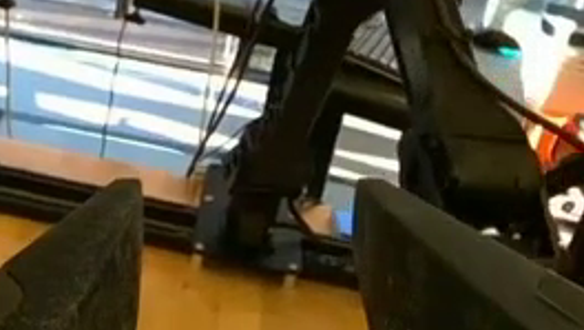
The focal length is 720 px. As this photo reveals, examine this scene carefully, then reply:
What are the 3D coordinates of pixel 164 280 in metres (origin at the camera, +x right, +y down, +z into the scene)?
(-0.143, 0.126, 0.798)

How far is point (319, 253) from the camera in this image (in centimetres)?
88.4

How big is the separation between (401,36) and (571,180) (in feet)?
1.221

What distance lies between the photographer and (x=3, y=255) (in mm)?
756

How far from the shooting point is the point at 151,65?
3.500 meters

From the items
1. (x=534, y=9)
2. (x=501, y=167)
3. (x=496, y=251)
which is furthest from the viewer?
(x=534, y=9)

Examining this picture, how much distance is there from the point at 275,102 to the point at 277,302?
223 millimetres

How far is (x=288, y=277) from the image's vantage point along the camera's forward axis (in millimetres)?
862

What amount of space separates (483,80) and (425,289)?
43.9cm

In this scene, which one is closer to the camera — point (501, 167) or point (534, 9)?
point (501, 167)

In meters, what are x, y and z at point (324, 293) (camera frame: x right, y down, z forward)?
(0.032, 0.145, 0.858)

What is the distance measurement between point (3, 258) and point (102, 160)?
0.805ft

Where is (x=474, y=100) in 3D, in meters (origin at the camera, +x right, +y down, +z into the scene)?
(0.118, -0.043, 0.493)

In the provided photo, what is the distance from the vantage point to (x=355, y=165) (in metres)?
3.188

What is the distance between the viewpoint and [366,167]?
321.0cm

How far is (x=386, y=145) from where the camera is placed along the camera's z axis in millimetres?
3412

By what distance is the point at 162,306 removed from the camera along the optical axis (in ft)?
2.495

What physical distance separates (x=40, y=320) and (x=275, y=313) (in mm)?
753

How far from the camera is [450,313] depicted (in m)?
0.081

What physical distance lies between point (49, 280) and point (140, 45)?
3458 mm

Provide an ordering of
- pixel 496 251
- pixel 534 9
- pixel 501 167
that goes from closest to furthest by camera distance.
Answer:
1. pixel 496 251
2. pixel 501 167
3. pixel 534 9
